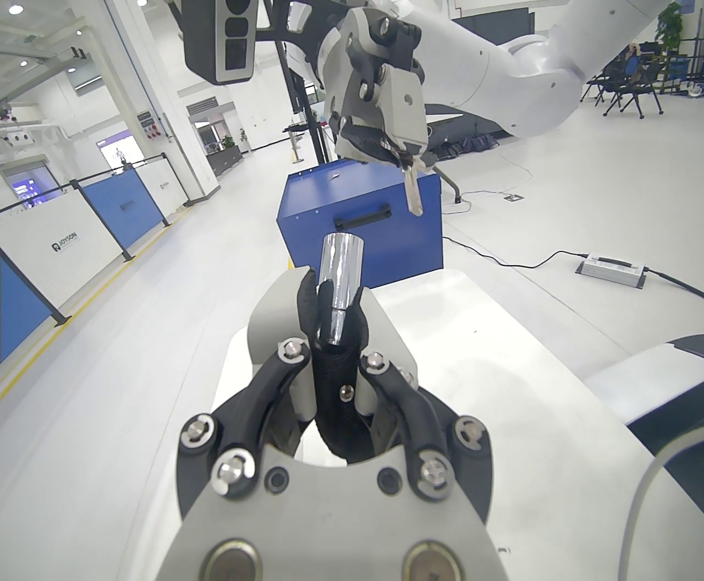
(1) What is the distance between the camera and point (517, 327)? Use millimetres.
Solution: 468 millimetres
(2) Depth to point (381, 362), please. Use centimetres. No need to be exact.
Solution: 9 centimetres
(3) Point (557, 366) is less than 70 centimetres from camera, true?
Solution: Yes
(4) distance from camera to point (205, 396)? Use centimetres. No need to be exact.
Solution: 130 centimetres
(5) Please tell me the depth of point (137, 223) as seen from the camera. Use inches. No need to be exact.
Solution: 156 inches
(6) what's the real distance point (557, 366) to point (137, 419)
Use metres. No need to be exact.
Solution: 1.71 metres
